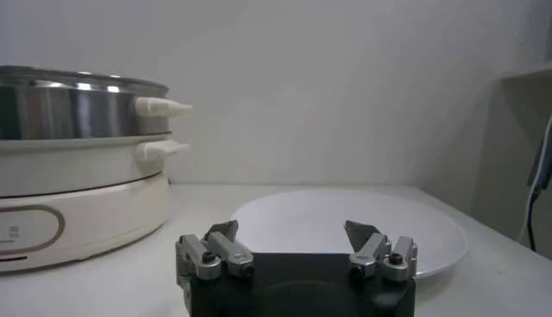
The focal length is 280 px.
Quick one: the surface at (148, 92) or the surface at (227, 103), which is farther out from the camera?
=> the surface at (227, 103)
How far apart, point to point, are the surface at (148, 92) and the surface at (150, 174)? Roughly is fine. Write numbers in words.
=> twelve centimetres
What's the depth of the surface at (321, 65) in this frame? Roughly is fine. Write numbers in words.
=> seventy centimetres
